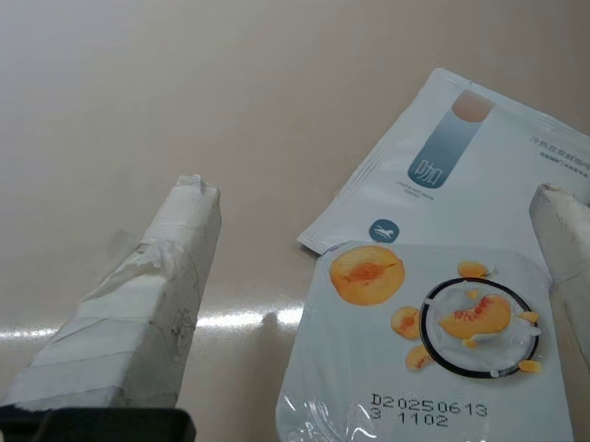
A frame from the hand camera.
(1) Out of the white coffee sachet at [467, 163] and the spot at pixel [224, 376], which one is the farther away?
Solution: white coffee sachet at [467, 163]
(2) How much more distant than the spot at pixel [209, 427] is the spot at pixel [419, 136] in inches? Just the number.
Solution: 1.9
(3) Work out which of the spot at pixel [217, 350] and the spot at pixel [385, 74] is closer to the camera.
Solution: spot at pixel [217, 350]
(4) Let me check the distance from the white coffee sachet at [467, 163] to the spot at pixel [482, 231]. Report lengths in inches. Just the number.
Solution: 1.4
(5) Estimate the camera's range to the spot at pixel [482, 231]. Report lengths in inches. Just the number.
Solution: 7.1
